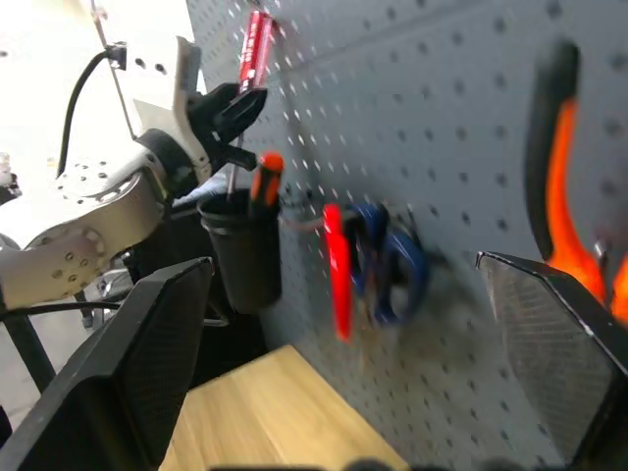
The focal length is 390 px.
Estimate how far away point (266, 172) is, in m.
0.341
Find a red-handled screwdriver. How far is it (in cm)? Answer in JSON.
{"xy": [267, 177], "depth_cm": 34.4}
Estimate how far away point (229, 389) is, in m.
0.563
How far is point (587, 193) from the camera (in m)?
0.163
